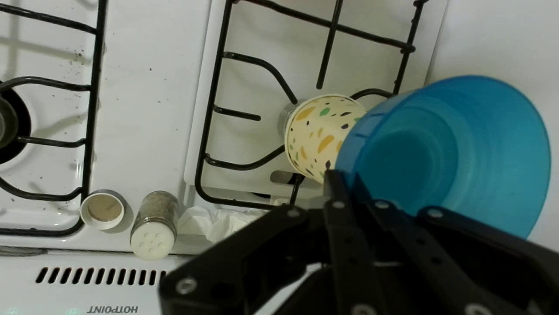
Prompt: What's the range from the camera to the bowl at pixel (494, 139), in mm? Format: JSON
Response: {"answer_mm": 192}

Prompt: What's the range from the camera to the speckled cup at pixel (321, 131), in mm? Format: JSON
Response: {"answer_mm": 247}

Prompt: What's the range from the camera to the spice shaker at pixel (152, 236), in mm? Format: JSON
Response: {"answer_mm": 304}

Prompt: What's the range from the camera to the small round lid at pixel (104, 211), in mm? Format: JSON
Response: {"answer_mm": 368}

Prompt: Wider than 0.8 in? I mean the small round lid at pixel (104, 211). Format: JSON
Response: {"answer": true}

